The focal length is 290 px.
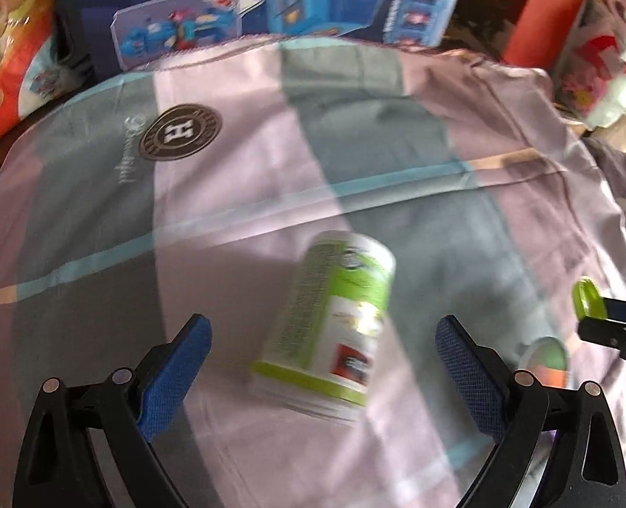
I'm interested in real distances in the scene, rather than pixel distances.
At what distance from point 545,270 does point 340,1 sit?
334 millimetres

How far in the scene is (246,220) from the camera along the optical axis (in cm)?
19.0

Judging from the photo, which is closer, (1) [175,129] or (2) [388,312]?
(2) [388,312]

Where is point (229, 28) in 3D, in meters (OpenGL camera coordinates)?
(-0.084, 0.218, -0.205)

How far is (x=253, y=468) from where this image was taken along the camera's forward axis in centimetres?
12.2

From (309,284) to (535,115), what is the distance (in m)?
0.415

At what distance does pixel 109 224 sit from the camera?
17.9 cm

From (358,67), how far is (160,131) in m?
0.222

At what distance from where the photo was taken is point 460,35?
423mm

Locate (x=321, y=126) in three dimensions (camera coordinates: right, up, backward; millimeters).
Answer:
(7, 114, -238)

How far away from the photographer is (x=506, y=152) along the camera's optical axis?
0.262 m

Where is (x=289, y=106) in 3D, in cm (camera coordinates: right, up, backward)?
(-2.4, 14.1, -24.7)

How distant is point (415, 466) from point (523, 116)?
1.405 feet

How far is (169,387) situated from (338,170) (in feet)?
0.626

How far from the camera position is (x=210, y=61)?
22.1cm

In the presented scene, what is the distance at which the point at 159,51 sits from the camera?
0.199 meters

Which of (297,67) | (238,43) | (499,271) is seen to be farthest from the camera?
(297,67)

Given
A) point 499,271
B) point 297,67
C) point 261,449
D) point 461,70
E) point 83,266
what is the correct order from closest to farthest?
point 261,449 < point 83,266 < point 499,271 < point 297,67 < point 461,70

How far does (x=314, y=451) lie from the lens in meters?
0.130

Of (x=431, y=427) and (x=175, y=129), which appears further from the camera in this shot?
(x=175, y=129)

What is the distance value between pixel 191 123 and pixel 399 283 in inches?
9.07

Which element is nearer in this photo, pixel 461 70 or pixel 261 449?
pixel 261 449

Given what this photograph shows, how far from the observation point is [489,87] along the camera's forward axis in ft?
0.988
